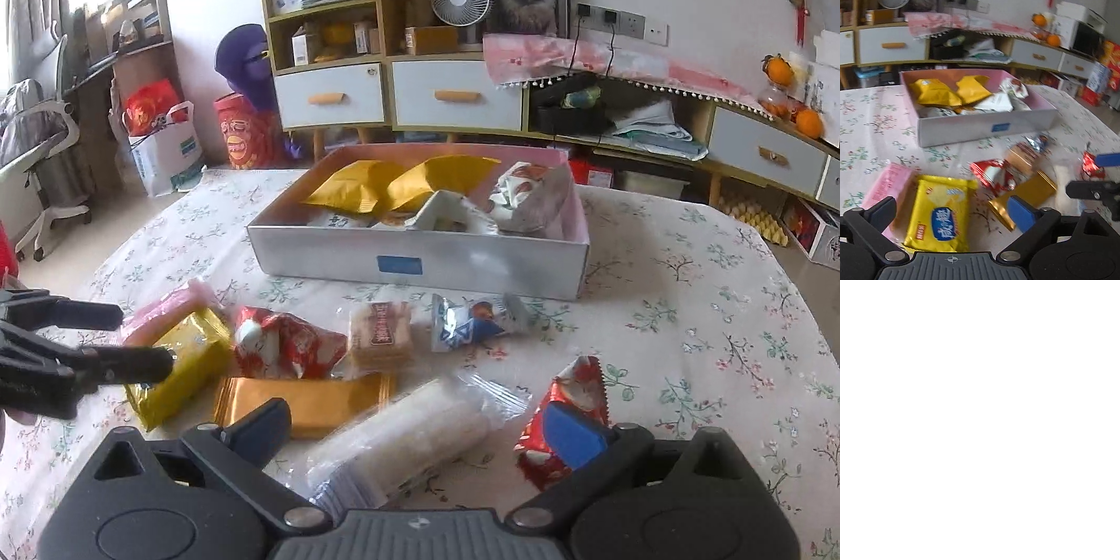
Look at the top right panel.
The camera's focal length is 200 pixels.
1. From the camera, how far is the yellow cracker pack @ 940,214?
About 6.5 in
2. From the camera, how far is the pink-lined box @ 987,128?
About 11.5 in
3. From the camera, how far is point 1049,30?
About 54.5 in
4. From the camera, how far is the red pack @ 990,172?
About 8.0 in
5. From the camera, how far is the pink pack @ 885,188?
About 6.6 in
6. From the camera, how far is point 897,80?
About 41.1 in
